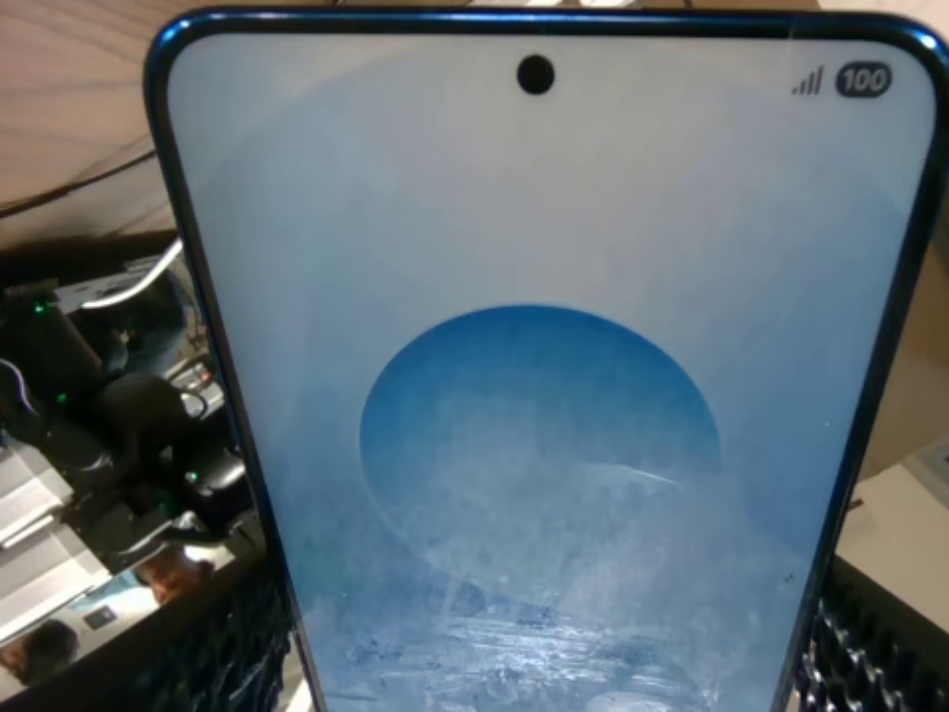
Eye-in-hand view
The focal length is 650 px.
* **sideways and up-down end effector shift to the phone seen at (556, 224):** 2 mm to the right, 55 mm up
